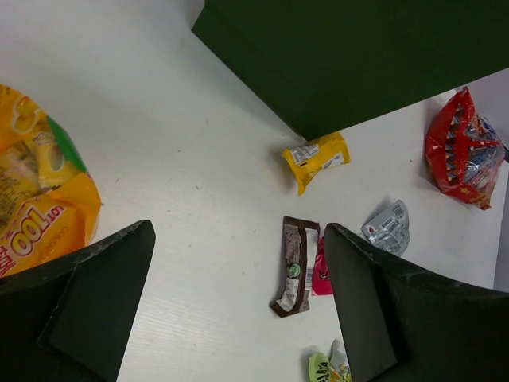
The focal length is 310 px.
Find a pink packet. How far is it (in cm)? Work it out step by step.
Pixel: (322, 288)
Endpoints: (322, 237), (322, 294)
Apparent size = 294 - 237 = 57 px
Physical size ≈ 8.5 cm
Distance from the camera = focal length × physical size / apparent size = 310 × 8.5 / 57 = 46.2 cm
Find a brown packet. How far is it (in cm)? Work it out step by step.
Pixel: (301, 234)
Endpoints: (288, 315), (302, 219)
Apparent size = √((302 - 288)² + (315 - 219)²) = 97 px
Physical size ≈ 13.0 cm
Distance from the camera = focal length × physical size / apparent size = 310 × 13.0 / 97 = 41.5 cm
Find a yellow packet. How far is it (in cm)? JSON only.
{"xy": [326, 151], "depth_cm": 42.8}
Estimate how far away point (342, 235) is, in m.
0.121
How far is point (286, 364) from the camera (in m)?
0.422
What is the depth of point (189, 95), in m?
0.370
